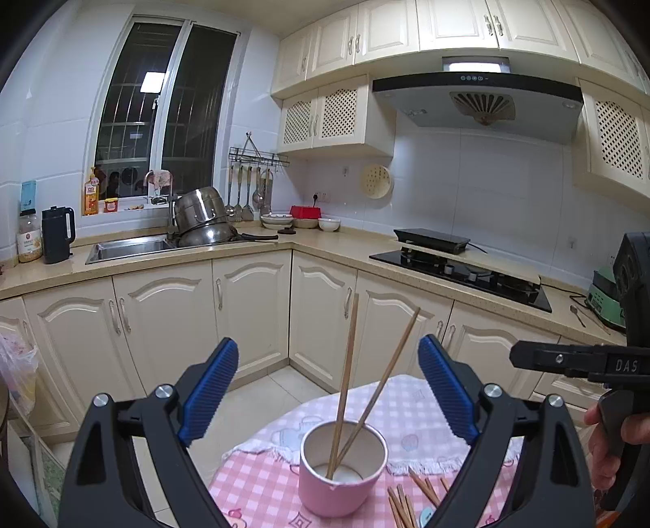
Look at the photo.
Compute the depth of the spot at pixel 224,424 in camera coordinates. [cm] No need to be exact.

95 cm or so.

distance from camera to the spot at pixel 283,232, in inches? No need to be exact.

Around 58 in.

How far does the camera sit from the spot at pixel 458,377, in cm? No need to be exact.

About 8 cm from the camera.

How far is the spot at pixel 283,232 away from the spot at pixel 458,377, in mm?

About 1443 mm, straight-line.

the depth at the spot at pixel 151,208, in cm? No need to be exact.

Around 113 cm.

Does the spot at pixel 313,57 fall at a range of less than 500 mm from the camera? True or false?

false

